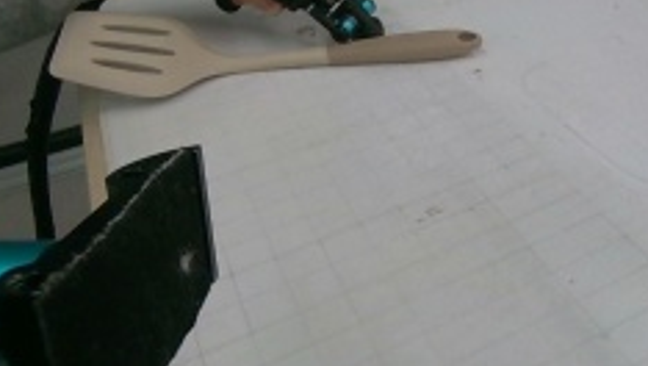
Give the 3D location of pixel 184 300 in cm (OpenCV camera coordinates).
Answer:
(-1.9, 1.6, 8.8)

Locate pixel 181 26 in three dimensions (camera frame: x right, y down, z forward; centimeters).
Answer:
(-11.1, -12.5, 49.1)

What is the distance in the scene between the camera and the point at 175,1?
59.5cm

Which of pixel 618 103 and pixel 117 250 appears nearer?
pixel 117 250

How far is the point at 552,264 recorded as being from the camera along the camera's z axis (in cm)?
29.1

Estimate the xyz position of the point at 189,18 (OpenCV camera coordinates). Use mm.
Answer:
(-120, -151, 562)

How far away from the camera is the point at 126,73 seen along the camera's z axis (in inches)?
17.98

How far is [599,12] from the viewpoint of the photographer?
0.472m

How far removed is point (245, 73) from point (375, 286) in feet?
0.776

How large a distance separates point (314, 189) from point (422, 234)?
74 mm

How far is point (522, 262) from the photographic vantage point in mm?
295

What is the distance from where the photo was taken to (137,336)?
77 millimetres

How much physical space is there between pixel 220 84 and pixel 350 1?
0.382 ft

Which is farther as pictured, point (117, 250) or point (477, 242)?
point (477, 242)

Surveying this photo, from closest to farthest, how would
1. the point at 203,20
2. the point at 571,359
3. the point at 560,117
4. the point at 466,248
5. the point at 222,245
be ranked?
the point at 571,359
the point at 466,248
the point at 222,245
the point at 560,117
the point at 203,20

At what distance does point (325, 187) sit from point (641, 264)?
0.583 ft

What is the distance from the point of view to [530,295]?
28.0cm

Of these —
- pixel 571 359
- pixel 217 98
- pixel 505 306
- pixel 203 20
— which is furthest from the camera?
pixel 203 20

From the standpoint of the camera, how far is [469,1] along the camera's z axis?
516 millimetres

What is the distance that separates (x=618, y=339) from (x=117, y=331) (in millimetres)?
244

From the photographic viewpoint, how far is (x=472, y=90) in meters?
0.413

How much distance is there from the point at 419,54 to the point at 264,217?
0.601 feet

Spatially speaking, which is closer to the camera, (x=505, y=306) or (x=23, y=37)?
(x=505, y=306)
